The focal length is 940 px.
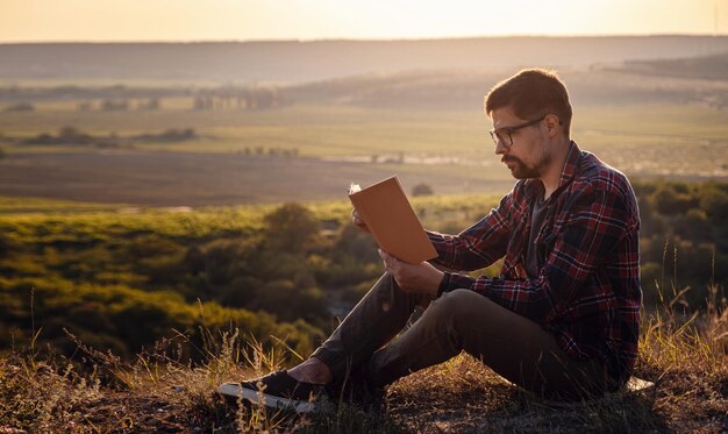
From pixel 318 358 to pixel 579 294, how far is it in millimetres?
1140

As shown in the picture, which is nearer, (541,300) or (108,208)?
(541,300)

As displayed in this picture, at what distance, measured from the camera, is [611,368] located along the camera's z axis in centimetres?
387

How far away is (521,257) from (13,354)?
8.02 feet

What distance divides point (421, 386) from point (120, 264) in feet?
106

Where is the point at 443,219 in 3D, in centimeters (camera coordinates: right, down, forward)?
(358, 10, 4241)

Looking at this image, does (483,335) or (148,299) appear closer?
(483,335)

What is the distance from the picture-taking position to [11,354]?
15.3 feet

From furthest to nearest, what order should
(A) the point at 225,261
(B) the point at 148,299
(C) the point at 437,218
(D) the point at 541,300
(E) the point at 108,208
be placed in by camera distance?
(E) the point at 108,208 → (C) the point at 437,218 → (A) the point at 225,261 → (B) the point at 148,299 → (D) the point at 541,300

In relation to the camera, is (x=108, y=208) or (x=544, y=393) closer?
(x=544, y=393)

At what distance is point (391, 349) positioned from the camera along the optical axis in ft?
13.2

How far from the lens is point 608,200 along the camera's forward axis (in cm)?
364

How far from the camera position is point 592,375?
3.85 metres

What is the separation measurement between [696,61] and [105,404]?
7587 cm

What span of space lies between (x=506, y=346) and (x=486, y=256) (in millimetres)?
738

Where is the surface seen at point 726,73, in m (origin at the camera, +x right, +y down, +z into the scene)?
(21.33, -8.42, 55.53)

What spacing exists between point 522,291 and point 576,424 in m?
0.58

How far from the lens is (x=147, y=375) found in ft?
15.9

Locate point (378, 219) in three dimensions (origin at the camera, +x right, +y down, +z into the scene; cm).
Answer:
(6, 1, 388)

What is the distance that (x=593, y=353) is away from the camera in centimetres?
380

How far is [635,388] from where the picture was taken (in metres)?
3.98

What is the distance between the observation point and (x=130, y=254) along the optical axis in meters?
37.2

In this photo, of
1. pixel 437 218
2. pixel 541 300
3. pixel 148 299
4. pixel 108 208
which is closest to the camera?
pixel 541 300
